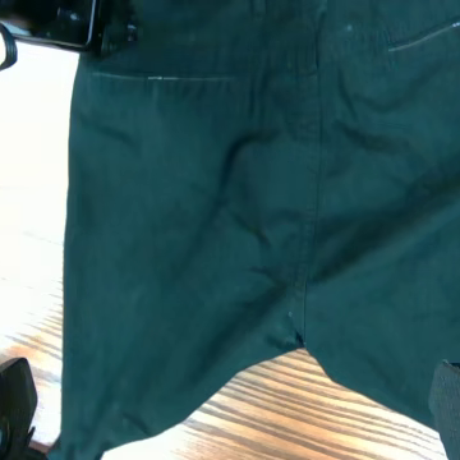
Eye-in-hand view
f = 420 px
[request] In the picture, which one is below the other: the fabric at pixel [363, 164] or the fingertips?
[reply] The fingertips.
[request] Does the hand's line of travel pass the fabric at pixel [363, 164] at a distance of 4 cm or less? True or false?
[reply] False.
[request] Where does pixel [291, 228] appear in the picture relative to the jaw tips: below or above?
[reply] Above.
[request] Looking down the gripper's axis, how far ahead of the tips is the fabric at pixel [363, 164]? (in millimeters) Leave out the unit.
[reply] 231
